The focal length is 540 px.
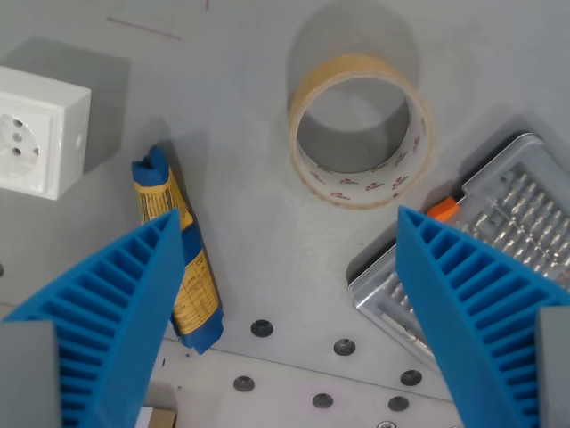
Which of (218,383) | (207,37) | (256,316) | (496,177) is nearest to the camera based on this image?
(207,37)

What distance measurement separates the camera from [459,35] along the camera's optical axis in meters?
0.331

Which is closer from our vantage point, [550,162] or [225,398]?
[550,162]

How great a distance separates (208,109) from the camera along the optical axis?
35.0 centimetres

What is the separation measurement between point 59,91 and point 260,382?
273 mm

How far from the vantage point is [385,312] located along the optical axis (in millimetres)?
396

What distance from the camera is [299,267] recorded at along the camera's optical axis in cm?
40.3

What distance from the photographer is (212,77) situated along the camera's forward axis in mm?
341

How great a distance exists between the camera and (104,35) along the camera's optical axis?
0.330m

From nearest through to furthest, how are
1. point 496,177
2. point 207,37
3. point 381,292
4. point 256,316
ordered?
point 207,37
point 496,177
point 381,292
point 256,316

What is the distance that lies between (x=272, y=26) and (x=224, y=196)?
118mm

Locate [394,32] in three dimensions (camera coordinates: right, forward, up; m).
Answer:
(0.065, 0.330, 0.114)

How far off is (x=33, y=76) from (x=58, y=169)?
2.57 inches

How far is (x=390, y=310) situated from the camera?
0.394 meters

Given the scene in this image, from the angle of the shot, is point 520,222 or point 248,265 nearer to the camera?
point 520,222

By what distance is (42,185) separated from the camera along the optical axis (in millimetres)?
322

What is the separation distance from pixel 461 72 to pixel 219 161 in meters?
0.167

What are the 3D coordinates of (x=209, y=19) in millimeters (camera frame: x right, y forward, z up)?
(-47, 326, 120)

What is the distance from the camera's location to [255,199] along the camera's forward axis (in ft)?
1.242

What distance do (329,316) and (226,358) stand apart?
0.303 ft

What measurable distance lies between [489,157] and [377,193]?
0.090 metres

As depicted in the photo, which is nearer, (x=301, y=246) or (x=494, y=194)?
(x=494, y=194)

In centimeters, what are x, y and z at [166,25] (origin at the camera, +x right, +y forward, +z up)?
(-7.3, 32.8, 11.7)
